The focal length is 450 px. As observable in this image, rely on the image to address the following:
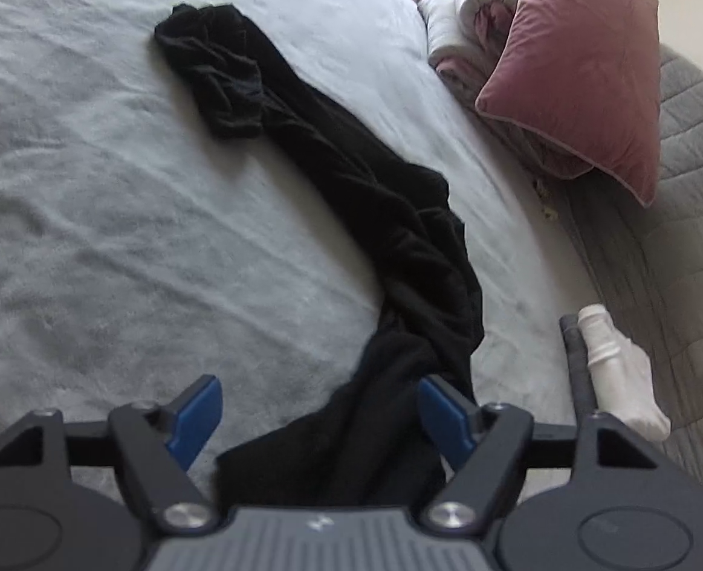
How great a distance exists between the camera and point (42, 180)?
6.45 inches

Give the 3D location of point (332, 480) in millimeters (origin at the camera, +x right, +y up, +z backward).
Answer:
(-8, -88, -191)

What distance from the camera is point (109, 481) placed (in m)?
0.14

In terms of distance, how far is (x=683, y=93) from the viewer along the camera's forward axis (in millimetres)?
964

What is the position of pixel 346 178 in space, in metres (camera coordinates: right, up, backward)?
(-0.003, 0.075, -0.313)

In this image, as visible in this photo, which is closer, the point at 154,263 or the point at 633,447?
the point at 633,447

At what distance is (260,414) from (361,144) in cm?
26.3

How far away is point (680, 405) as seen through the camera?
0.67 meters

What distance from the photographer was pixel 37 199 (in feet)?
0.52

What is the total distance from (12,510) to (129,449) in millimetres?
31

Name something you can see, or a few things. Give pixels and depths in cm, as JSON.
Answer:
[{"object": "bed", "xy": [23, 154], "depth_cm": 16.0}]

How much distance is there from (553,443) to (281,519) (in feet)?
0.23

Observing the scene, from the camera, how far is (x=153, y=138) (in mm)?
227

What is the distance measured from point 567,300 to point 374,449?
0.61 meters

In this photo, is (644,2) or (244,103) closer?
(244,103)

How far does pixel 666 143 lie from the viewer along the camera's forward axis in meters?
0.95

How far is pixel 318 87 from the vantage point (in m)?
0.41

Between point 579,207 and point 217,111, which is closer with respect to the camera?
point 217,111
